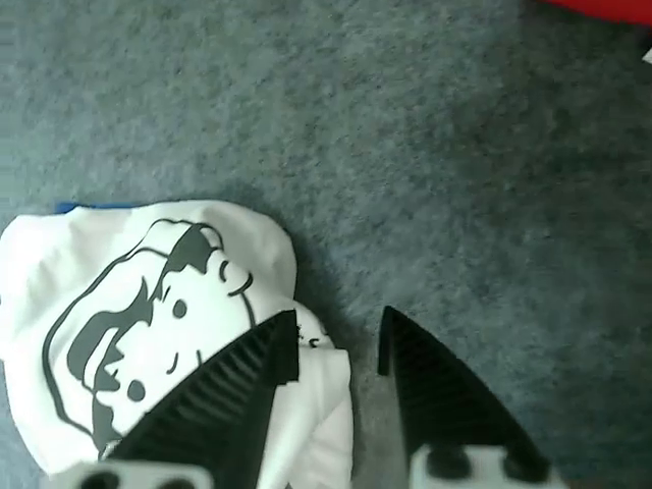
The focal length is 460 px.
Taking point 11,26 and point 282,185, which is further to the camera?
point 11,26

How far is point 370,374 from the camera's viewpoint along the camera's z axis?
0.825ft

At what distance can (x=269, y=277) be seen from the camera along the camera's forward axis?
239 mm

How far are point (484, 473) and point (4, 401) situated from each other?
0.365m

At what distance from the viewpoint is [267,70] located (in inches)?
10.63

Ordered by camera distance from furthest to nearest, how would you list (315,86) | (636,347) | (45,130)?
1. (45,130)
2. (315,86)
3. (636,347)

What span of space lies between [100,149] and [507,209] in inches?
10.00

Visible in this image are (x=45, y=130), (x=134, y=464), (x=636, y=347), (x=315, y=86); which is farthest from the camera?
(x=45, y=130)

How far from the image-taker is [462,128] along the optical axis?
24.0 centimetres

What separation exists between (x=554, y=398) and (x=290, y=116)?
203 millimetres

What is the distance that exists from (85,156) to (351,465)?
0.255 meters

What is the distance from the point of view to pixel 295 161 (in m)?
0.264

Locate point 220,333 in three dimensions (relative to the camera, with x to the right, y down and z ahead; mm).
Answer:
(-46, 39, 205)

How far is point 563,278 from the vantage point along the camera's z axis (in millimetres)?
226

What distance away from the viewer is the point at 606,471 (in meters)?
0.220

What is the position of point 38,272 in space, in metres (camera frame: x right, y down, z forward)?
(-0.163, 0.015, 0.263)

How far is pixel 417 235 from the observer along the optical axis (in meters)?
0.246

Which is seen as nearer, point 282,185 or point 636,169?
point 636,169

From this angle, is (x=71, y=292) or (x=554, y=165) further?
(x=71, y=292)

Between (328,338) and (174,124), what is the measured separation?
164 millimetres

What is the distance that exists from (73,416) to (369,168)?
0.658ft

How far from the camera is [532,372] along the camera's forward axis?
0.230 m

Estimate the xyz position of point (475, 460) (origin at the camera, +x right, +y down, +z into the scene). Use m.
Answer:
(0.024, 0.035, 0.075)
